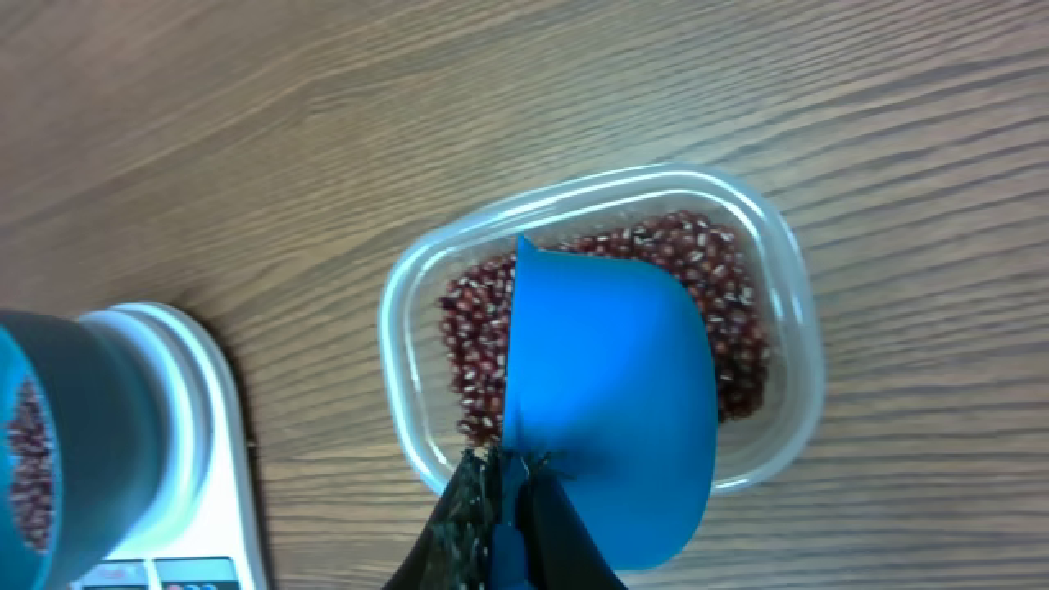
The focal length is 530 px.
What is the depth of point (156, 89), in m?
0.362
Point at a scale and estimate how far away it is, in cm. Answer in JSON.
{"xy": [190, 548], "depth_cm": 32.0}
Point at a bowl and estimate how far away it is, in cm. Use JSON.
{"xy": [584, 205], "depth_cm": 19.5}
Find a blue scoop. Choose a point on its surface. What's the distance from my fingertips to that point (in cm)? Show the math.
Where the fingertips would meet: pixel (518, 488), depth ≈ 9.5 cm
Blue scoop: pixel (610, 387), depth ≈ 10.5 cm
Ahead = object depth - fingertip depth = 10.5 - 9.5 = 1.0 cm
Right of the fingertips ≈ 1.8 cm
Down from the fingertips ≈ -1.6 cm
Total distance = √(ahead² + right² + down²) = √(1.0² + 1.8² + (-1.6)²) = 2.6 cm
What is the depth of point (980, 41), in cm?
21.4
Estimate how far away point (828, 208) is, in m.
0.231
